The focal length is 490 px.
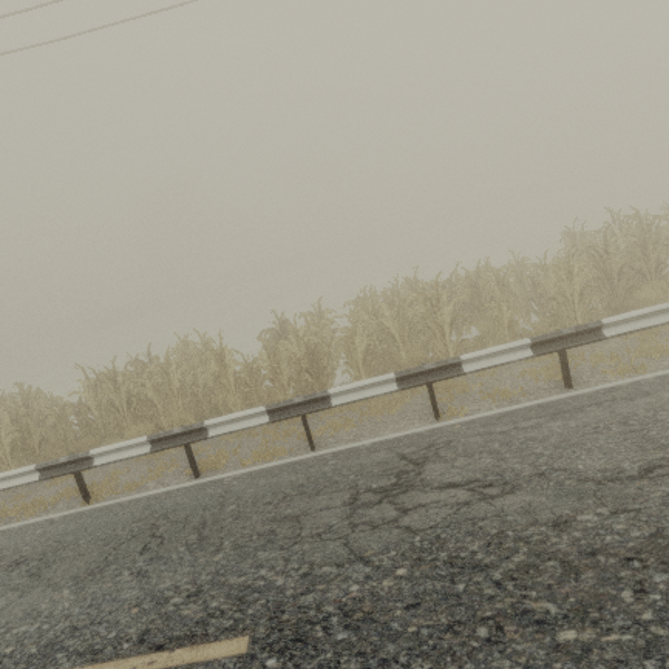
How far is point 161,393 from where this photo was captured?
1058 centimetres

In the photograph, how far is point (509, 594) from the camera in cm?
397

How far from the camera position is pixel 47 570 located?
584cm

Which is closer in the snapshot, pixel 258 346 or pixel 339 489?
pixel 339 489

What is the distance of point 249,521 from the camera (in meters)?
5.92

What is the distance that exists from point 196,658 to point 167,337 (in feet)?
108

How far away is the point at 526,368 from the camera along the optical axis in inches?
362

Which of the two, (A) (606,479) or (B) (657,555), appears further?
(A) (606,479)

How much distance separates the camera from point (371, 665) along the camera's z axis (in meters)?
3.58

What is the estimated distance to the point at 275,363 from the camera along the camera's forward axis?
32.0 ft

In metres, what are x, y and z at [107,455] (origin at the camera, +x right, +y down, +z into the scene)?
(-3.75, 1.98, 7.70)

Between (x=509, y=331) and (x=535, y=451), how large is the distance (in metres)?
5.49

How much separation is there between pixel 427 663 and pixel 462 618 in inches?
18.4

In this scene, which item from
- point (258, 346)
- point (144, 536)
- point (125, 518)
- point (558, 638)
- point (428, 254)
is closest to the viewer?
point (558, 638)

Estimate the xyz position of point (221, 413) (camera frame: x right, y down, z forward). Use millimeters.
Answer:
(-2597, 1792, 10933)

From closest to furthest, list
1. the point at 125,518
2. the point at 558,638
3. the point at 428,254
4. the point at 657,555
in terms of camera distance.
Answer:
the point at 558,638 < the point at 657,555 < the point at 125,518 < the point at 428,254

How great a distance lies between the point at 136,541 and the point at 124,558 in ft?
1.17

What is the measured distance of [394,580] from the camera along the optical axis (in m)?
4.37

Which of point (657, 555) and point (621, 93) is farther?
point (621, 93)

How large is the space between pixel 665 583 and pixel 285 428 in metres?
6.47
